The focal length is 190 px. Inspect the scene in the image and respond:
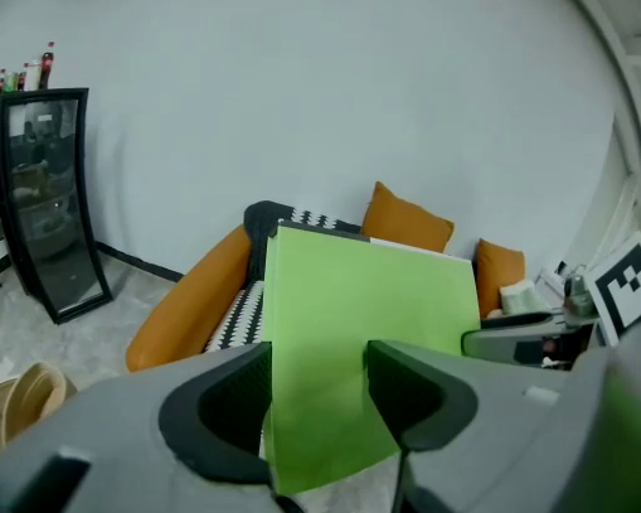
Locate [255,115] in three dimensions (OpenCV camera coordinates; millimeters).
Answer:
(-240, -516, 577)

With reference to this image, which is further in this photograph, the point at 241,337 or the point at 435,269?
the point at 241,337

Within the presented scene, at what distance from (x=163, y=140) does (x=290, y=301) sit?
0.987m

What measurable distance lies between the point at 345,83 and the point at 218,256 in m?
0.726

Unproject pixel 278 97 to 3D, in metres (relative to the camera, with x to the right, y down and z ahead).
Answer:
(-0.149, -0.564, 0.547)

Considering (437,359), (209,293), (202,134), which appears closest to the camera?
(437,359)

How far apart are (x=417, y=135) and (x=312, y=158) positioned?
1.347ft

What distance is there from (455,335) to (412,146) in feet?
2.387

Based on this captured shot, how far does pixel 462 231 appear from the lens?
31.04 inches

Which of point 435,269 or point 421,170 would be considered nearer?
point 435,269

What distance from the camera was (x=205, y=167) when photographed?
0.668m

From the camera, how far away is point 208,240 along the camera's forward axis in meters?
0.836

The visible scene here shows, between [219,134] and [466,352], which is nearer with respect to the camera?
[466,352]

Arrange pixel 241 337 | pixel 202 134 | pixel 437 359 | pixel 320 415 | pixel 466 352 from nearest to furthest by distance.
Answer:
pixel 437 359, pixel 320 415, pixel 466 352, pixel 241 337, pixel 202 134

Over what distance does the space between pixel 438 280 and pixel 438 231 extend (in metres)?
0.627

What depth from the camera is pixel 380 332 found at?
108 mm

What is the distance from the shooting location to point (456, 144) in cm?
60.0

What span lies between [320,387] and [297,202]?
2.355 feet

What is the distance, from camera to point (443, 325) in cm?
13.0

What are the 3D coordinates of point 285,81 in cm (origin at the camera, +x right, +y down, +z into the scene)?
(-12.5, -61.6, 51.8)

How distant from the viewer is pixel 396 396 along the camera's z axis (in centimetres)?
6.6

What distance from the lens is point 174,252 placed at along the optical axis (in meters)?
0.885

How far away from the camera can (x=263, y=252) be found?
0.726m
